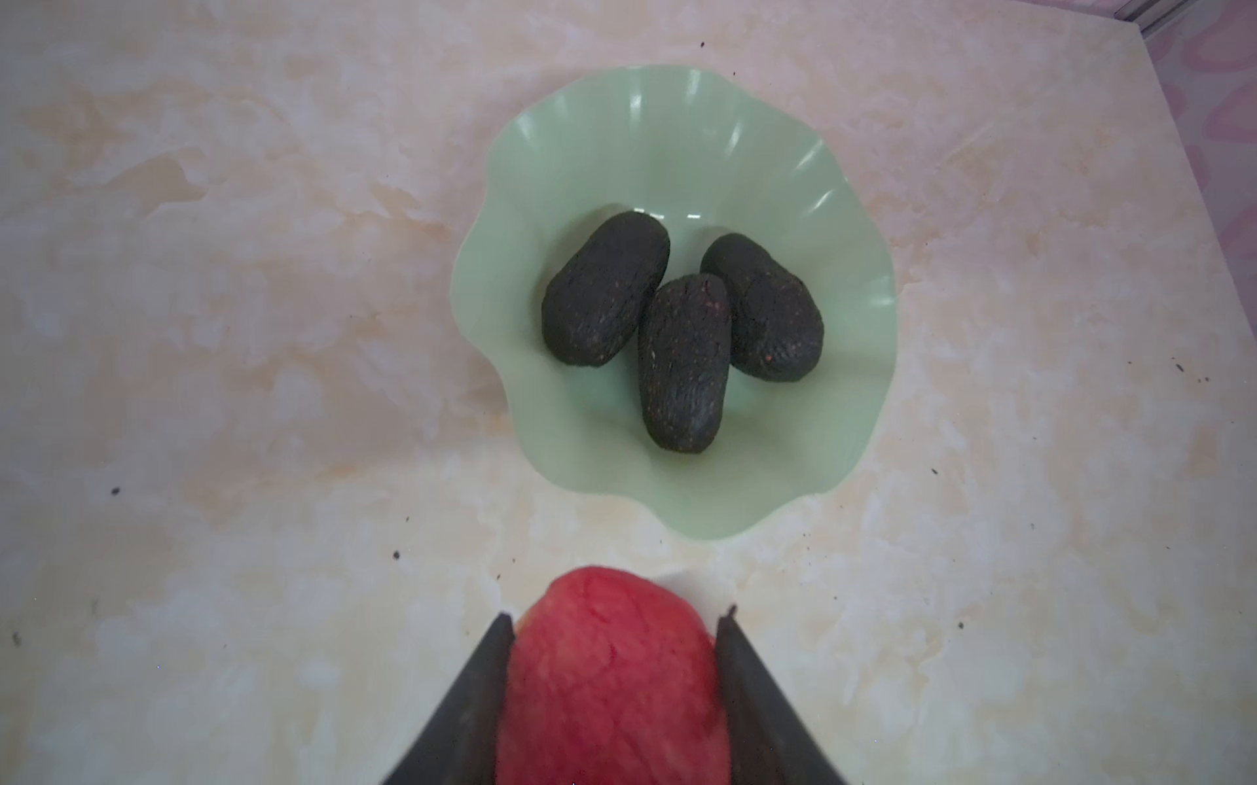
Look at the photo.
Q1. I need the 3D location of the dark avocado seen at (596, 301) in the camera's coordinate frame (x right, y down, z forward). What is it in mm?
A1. -9, -41, 215

